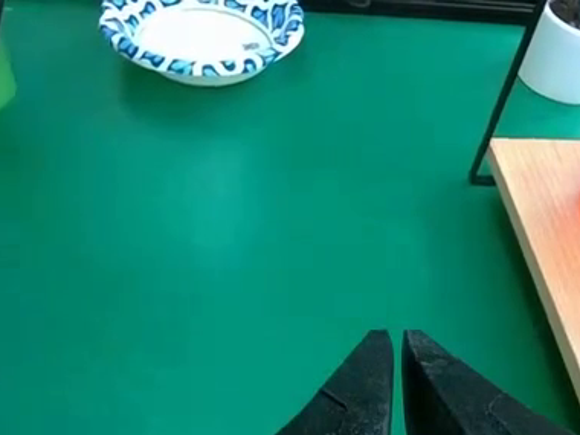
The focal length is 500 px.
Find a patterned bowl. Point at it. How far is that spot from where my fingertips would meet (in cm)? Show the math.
Where the fingertips would meet: at (407, 360), depth ≈ 10.9 cm
Patterned bowl: at (203, 40), depth ≈ 49.3 cm
Forward = object depth - fingertip depth = 49.3 - 10.9 = 38.4 cm
Right of the fingertips ≈ -16.4 cm
Down from the fingertips ≈ -25.2 cm
Total distance = √(forward² + right² + down²) = √(38.4² + (-16.4)² + (-25.2)²) = 48.8 cm
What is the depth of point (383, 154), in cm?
43.3
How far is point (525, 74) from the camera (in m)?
0.52
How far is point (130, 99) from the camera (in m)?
0.44
